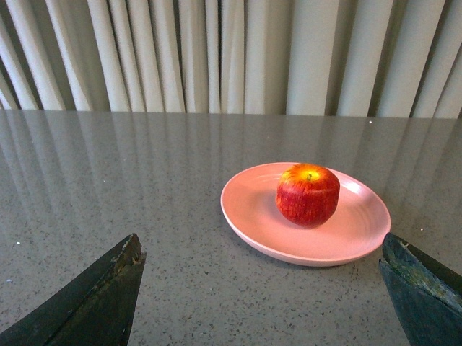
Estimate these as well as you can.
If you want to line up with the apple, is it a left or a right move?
right
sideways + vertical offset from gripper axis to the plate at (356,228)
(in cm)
right: 13.8, down: 15.0
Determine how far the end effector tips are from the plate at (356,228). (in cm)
27.4
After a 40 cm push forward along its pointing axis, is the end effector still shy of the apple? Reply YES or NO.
NO
